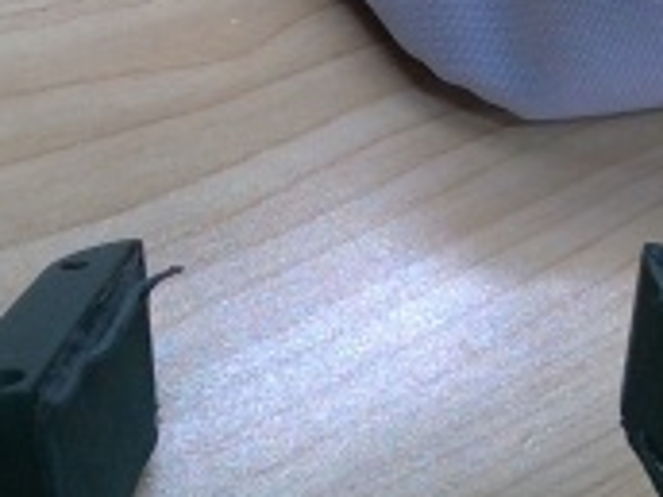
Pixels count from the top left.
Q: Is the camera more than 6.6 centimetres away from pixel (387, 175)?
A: Yes.
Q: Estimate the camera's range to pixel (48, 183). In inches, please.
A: About 4.9 inches from the camera.
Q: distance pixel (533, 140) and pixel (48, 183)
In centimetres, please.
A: Roughly 8.4 centimetres in a straight line.
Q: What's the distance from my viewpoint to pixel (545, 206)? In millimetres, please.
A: The camera is 145 millimetres from pixel (545, 206).
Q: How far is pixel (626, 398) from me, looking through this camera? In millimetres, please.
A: About 101 millimetres.
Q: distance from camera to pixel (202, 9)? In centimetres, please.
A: It's about 15.2 centimetres away.
